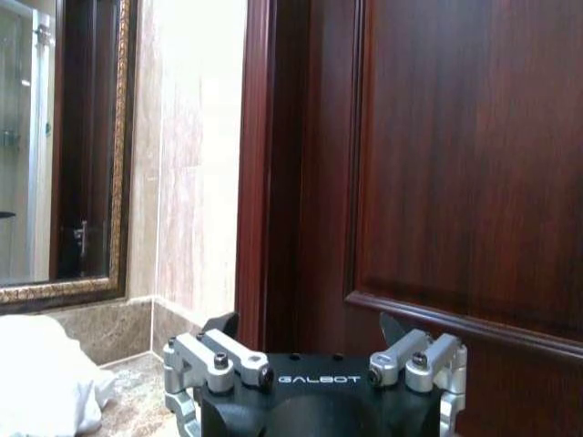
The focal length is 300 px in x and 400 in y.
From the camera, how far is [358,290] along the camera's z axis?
549mm

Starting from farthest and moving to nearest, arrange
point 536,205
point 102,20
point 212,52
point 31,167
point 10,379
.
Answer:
point 31,167 > point 102,20 > point 212,52 > point 10,379 > point 536,205

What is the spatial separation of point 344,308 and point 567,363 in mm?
314

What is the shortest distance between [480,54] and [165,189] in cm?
76.3

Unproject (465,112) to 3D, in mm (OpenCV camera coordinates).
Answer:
(258, -128, 442)

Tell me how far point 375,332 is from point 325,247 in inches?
6.06

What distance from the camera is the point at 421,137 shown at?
1.581ft

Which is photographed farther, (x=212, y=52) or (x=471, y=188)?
(x=212, y=52)

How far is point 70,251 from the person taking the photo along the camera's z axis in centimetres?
145.7

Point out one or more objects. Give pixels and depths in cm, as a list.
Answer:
- towel [46, 382]: 48.2 cm

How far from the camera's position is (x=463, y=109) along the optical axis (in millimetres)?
444

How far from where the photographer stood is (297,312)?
2.061 feet

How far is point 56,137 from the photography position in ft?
4.681

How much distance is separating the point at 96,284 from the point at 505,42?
886 millimetres

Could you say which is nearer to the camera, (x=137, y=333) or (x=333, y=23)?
(x=333, y=23)

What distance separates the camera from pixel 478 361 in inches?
16.55

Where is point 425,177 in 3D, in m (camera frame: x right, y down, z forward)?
(0.214, -0.058, 0.476)

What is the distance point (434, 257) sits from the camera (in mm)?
466
